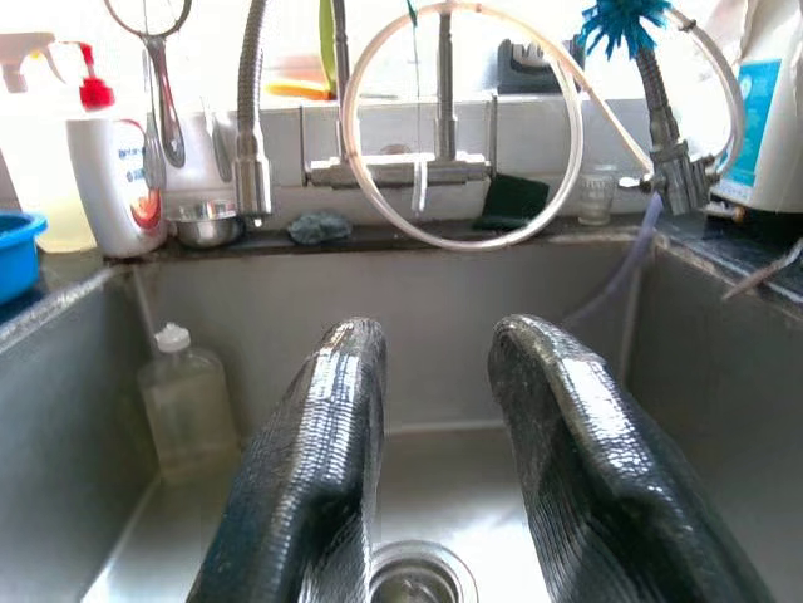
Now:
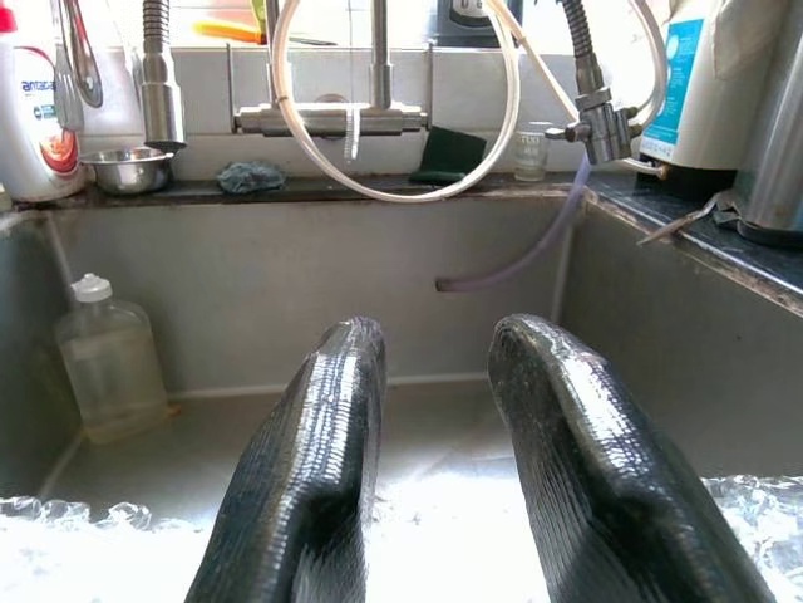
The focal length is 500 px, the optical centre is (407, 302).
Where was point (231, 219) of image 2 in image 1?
[301, 268]
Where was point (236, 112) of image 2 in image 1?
[307, 167]
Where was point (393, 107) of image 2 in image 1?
[458, 158]
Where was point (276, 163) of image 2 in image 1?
[343, 213]
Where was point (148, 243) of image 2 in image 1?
[223, 292]
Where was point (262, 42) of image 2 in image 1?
[331, 98]
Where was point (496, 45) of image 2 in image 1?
[558, 92]
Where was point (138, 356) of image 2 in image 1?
[213, 401]
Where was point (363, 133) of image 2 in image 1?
[429, 184]
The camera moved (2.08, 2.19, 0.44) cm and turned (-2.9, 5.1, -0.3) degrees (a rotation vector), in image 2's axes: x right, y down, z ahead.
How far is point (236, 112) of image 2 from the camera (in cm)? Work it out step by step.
Same point in image 1: (307, 167)
Lens distortion: small
Without the rotation = (307, 167) rotated by (2.9, -5.1, 0.3) degrees = (259, 135)
Parallax in x = 259 - 236 = 23 px
Pixels from centre = 259 - 407 = -148 px
Depth = (focal length · move right - pixels from centre · move ahead) / parallax = (500 · 2.08 - (-148) · 0.44) / 23 = (1040 - (-65.12)) / 23 = 1105.12 / 23 = 48.0 cm
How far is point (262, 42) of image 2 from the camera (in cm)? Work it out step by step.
Same point in image 1: (331, 98)
Lens distortion: small
Without the rotation = (331, 98) rotated by (2.9, -5.1, 0.3) degrees = (284, 63)
Parallax in x = 284 - 262 = 22 px
Pixels from centre = 284 - 407 = -123 px
Depth = (focal length · move right - pixels from centre · move ahead) / parallax = (500 · 2.08 - (-123) · 0.44) / 22 = (1040 - (-54.12)) / 22 = 1094.12 / 22 = 49.7 cm
